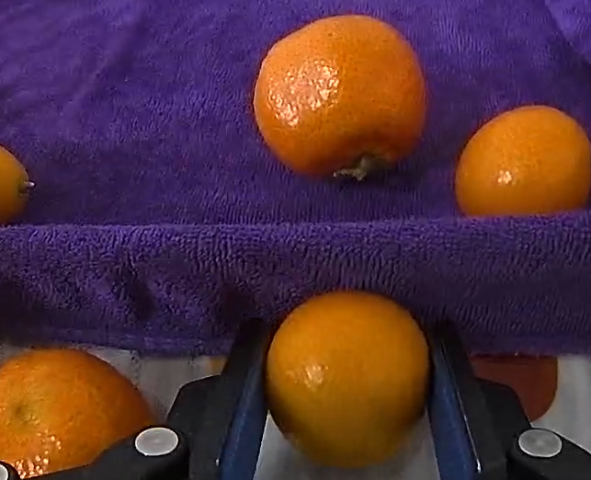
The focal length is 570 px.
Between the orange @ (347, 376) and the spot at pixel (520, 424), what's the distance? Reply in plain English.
distance from the orange @ (347, 376) to the spot at pixel (520, 424) is roughly 3 centimeters
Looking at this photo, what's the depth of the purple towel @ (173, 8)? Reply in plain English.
The camera is separated from the purple towel @ (173, 8) by 22 centimeters.
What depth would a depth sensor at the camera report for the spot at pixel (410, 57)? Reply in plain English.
In this image, the depth of the spot at pixel (410, 57) is roughly 13 centimeters.
